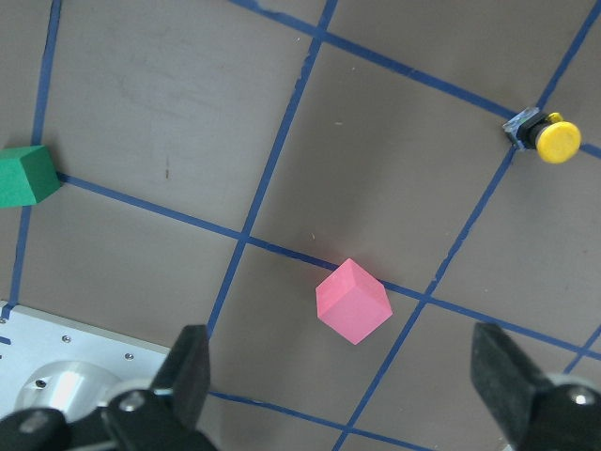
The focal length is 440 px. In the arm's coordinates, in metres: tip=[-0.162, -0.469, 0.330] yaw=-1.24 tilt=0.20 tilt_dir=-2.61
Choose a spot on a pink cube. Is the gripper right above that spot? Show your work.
Pink cube: at (353, 304)
Spot straight below the gripper: (312, 139)
Error right in the image ≈ 0.040 m
Error up in the image ≈ -0.170 m
Image right, in the arm's axes = (cos(yaw), sin(yaw)) = (cos(-1.24), sin(-1.24)) = (0.325, -0.946)
Image up, in the arm's axes = (-sin(yaw), cos(yaw)) = (0.946, 0.325)
Move = error right × image right + error up × image up = 0.040 × (0.325, -0.946) + (-0.170) × (0.946, 0.325) = (-0.148, -0.093) m
Goal = tip + move = (-0.162, -0.469) + (-0.148, -0.093) = (-0.310, -0.562) m
Length of the move = √((-0.148)² + (-0.093)²) = 0.175 m
Lined up (within 0.02 m)? 0.175 ≥ 0.02, so no
